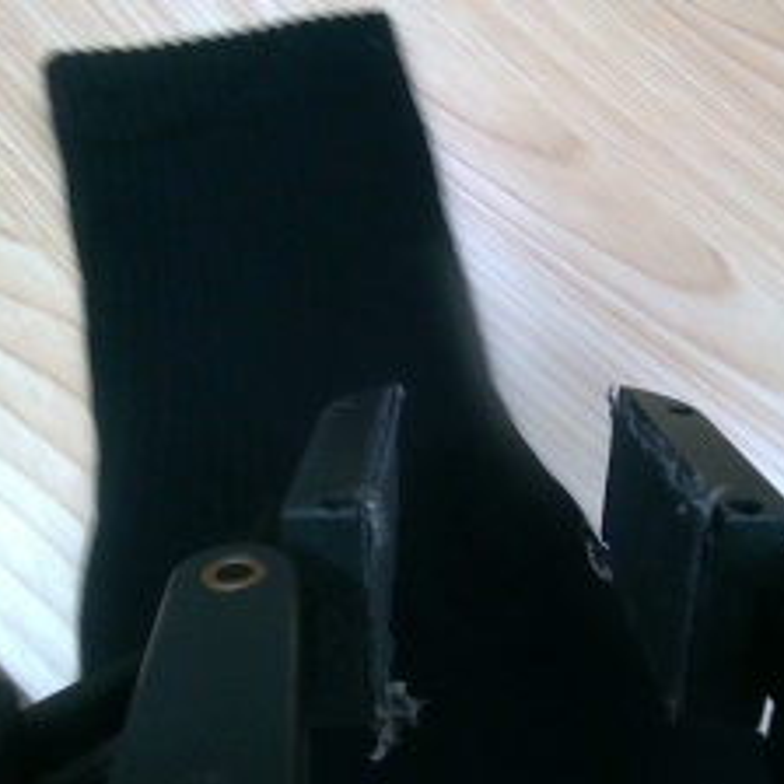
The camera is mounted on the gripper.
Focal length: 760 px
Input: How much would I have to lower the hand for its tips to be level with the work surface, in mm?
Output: 30 millimeters
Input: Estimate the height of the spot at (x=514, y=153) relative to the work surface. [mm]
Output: 0 millimeters
